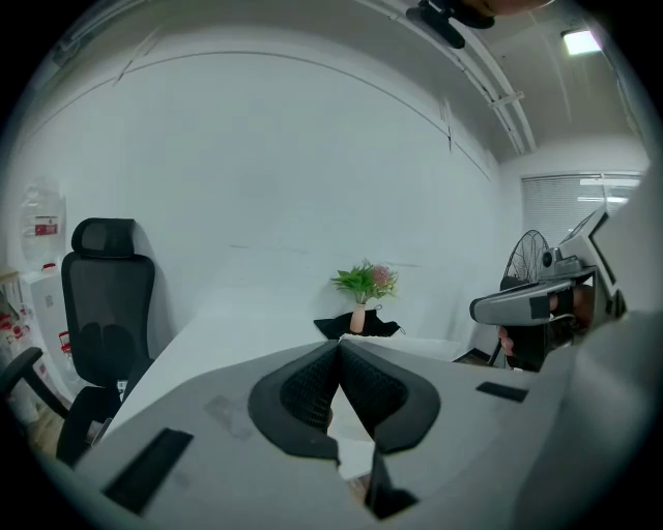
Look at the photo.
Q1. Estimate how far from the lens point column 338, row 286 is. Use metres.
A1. 0.713 metres or so.

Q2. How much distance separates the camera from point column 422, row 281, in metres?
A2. Approximately 0.906 metres.

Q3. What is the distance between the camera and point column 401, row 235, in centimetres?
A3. About 80.1 centimetres.

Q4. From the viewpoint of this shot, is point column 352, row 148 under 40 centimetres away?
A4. no

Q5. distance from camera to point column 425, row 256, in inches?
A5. Close to 35.0 inches.

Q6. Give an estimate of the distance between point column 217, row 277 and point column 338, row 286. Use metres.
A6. Around 0.516 metres.

